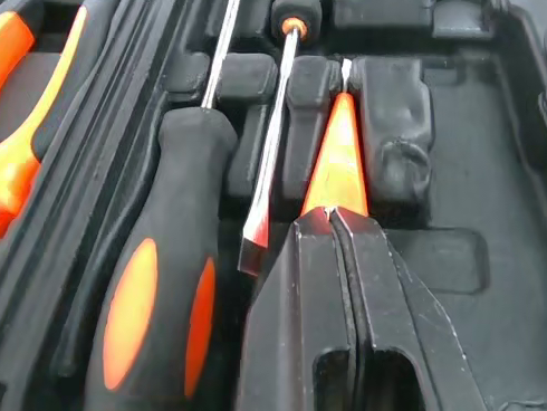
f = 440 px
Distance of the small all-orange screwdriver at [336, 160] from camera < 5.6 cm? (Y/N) N.
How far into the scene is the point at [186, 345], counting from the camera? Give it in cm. 9.9 cm.
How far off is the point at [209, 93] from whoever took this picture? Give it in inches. 5.5 in.
